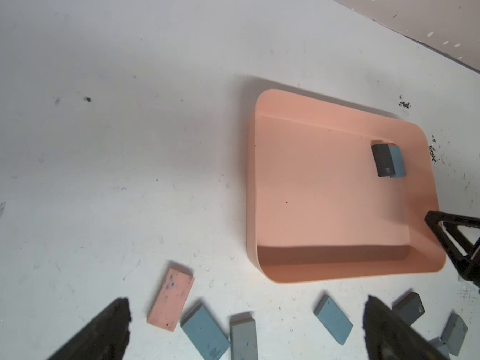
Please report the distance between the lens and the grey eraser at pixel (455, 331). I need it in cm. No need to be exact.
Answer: 33 cm
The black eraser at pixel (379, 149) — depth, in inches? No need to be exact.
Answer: 14 in
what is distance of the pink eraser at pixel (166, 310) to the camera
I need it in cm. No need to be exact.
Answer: 21 cm
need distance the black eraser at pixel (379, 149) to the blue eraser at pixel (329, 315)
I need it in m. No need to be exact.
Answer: 0.22 m
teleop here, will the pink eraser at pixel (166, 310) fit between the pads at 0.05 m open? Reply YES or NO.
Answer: YES
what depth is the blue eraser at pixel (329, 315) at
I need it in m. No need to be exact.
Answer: 0.27 m
